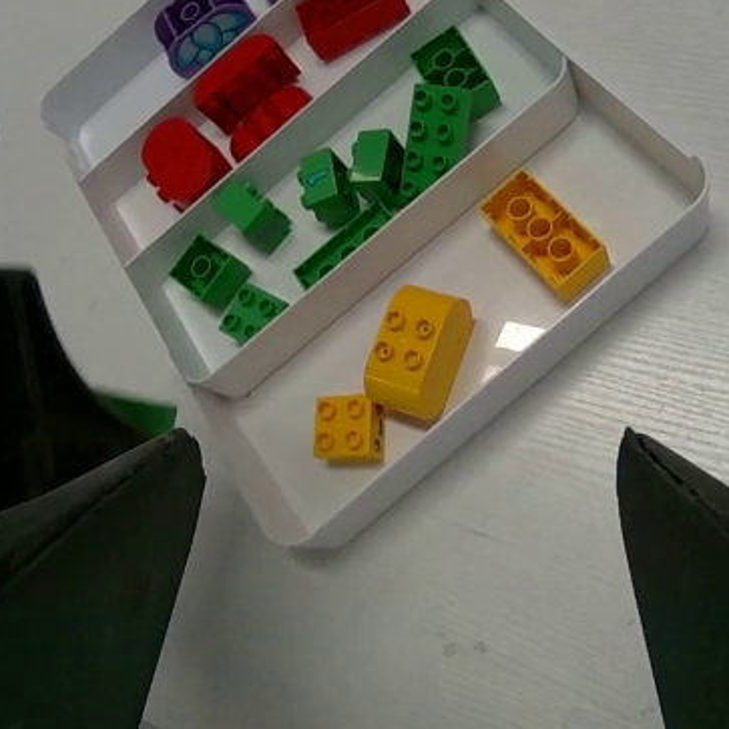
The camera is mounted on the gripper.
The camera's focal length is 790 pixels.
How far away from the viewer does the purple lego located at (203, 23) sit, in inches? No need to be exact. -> 19 in
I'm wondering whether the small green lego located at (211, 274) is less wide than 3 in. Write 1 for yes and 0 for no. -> 1
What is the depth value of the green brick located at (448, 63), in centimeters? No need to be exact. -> 45 cm
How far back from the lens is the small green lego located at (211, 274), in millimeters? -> 455 mm
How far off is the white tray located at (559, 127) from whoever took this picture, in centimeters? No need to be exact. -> 42 cm
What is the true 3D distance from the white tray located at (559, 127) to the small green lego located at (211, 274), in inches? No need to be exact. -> 8 in
